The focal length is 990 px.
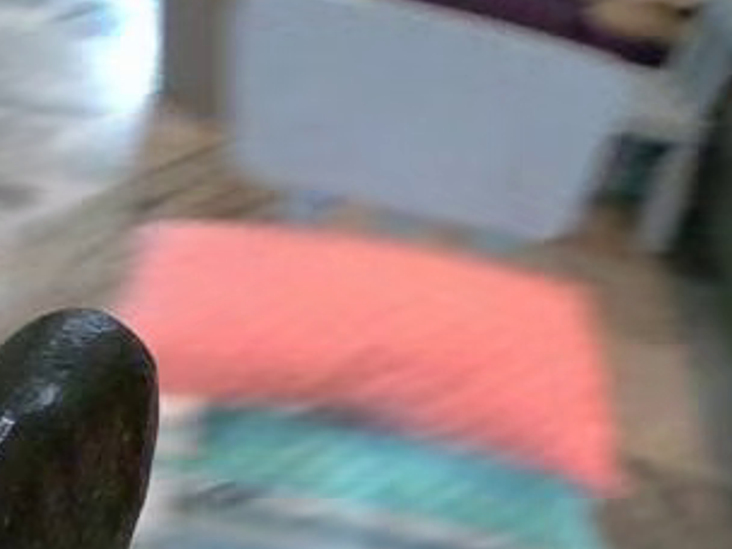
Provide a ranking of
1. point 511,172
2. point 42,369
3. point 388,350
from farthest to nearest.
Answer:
point 511,172
point 388,350
point 42,369

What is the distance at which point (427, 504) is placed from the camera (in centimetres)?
79.8

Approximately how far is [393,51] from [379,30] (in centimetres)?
2.4

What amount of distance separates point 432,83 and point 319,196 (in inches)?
6.10

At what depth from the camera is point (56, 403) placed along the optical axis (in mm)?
80

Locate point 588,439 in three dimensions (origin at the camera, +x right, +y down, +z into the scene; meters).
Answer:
(0.179, 0.133, 0.773)

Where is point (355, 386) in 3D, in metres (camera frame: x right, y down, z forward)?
(-0.007, 0.089, 0.774)

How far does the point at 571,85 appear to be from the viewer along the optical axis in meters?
0.914

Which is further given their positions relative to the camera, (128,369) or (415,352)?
(415,352)

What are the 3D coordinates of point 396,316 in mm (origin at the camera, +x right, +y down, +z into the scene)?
(26, 35, 798)

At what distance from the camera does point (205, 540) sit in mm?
807

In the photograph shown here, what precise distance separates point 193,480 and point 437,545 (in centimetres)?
20.7

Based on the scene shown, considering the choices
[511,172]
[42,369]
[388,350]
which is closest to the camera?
[42,369]

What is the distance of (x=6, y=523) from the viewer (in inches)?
2.70

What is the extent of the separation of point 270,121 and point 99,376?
0.867 metres

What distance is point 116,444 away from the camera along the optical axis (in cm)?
9.3

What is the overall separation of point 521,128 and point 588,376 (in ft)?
0.847

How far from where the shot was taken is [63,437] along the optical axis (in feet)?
0.258

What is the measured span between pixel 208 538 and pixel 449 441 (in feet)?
0.709

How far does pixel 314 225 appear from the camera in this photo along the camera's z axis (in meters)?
0.974

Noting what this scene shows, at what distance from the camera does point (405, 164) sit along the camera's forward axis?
3.107 ft

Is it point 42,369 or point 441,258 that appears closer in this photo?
point 42,369

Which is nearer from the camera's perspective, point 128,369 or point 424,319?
point 128,369
